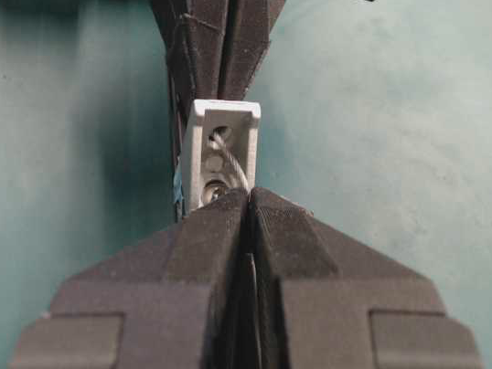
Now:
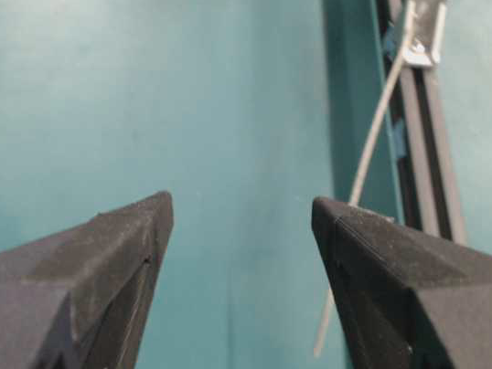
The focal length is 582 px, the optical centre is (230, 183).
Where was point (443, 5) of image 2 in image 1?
[252, 128]
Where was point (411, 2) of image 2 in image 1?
[195, 128]
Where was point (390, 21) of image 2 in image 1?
[179, 148]
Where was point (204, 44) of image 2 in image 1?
out of view
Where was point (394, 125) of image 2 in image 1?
hidden
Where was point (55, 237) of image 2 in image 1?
on the gripper
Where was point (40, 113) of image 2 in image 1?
out of view
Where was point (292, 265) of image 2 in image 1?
out of view
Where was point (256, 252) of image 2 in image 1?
out of view
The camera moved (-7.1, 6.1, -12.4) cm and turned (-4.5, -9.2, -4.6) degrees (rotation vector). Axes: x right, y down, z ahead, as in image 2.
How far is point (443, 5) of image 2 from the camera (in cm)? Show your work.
Match in image 1: (252, 128)
Lens distortion: small
Corrected for the turn = (252, 128) rotated by (4.5, 9.2, 4.6) degrees = (354, 86)
Disparity in x = 354 - 443 = -89 px
Pixels from centre = 354 - 230 = 124 px
Depth = (focal length * move right - pixels from centre * move ahead) / disparity = (582 * (-7.1) - 124 * (-12.4)) / (-89) = (-4132.2 - (-1537.6)) / (-89) = -2594.6 / (-89) = 29.2 cm
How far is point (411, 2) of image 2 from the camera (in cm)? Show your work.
Match in image 1: (195, 128)
Lens distortion: small
Corrected for the turn = (195, 128) rotated by (4.5, 9.2, 4.6) degrees = (295, 82)
Disparity in x = 295 - 411 = -116 px
Pixels from centre = 295 - 230 = 65 px
Depth = (focal length * move right - pixels from centre * move ahead) / disparity = (582 * (-7.1) - 65 * (-12.4)) / (-116) = (-4132.2 - (-806)) / (-116) = -3326.2 / (-116) = 28.7 cm
